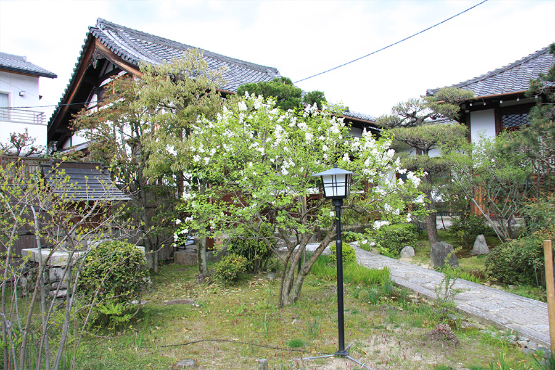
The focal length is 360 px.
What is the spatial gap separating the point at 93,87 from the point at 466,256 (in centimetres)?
1352

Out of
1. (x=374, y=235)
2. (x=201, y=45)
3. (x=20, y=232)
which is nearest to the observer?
(x=374, y=235)

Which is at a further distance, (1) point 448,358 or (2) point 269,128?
(2) point 269,128

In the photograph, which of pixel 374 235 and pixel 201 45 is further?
pixel 201 45

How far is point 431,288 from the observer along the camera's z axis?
6.29m

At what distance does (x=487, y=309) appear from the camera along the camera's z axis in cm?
527

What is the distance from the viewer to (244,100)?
6.64m

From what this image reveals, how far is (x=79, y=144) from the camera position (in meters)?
12.9

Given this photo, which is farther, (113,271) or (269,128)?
(269,128)

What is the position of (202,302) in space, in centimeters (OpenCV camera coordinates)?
(-127, 199, 605)

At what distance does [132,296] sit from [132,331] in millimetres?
448

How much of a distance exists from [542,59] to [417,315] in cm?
1085

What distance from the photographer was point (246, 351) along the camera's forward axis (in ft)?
13.6

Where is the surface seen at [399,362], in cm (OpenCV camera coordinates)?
(130, 189, 382)

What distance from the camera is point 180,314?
5.46m

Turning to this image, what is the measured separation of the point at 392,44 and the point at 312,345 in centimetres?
690

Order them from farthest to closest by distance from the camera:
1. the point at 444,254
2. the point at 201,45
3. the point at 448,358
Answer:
the point at 201,45 > the point at 444,254 > the point at 448,358

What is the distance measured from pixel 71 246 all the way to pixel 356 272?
5.14m

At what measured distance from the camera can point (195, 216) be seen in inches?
224

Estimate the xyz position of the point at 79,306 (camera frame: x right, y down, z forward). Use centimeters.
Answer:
(-242, 148, 437)

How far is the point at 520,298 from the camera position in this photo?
5855 millimetres

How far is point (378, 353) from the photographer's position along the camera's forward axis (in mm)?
4062

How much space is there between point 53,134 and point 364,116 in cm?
1441
